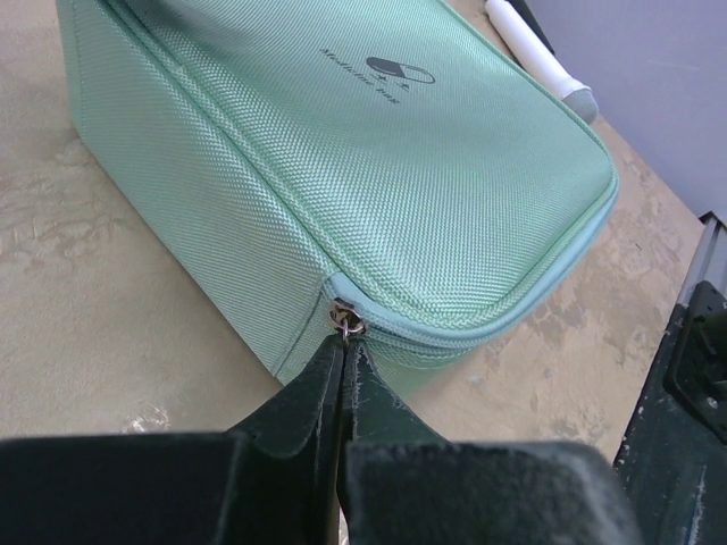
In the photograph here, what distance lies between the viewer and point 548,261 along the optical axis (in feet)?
0.554

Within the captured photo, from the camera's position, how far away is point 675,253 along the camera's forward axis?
0.512 metres

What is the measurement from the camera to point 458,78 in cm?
21.6

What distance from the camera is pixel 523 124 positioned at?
8.60 inches

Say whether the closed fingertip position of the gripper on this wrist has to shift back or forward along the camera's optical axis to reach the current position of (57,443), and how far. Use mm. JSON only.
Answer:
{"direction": "back", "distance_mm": 115}

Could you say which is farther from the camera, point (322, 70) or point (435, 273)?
point (322, 70)

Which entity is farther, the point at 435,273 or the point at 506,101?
the point at 506,101

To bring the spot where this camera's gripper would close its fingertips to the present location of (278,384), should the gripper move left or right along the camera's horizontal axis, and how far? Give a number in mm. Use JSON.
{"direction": "left", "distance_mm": 37}

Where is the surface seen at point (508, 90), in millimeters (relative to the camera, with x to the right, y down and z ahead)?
(72, -97, 230)

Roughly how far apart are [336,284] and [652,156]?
664 mm

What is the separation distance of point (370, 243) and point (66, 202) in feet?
0.548

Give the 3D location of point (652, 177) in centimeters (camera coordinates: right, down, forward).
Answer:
(38.7, -13.6, 60.3)

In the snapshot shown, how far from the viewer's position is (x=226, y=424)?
0.647 feet

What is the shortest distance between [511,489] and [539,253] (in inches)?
5.97

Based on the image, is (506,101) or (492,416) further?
(492,416)

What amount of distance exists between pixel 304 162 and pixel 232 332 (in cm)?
10.9

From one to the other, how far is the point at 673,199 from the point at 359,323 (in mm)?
640

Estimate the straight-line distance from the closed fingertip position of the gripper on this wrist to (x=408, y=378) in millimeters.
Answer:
30

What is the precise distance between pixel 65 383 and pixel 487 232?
177mm

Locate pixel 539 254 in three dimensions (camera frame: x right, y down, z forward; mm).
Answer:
(65, -8, 170)

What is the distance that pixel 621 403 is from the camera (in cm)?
33.2

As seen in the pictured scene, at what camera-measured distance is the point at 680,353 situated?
1.268 ft

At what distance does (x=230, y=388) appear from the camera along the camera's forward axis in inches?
8.09

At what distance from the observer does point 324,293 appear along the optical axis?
0.450 ft

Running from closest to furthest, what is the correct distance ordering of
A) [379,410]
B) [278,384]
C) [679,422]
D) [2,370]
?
[379,410] → [2,370] → [278,384] → [679,422]

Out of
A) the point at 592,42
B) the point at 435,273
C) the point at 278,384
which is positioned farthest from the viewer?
the point at 592,42

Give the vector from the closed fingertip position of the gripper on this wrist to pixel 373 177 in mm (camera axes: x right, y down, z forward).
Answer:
(9, -59, 6)
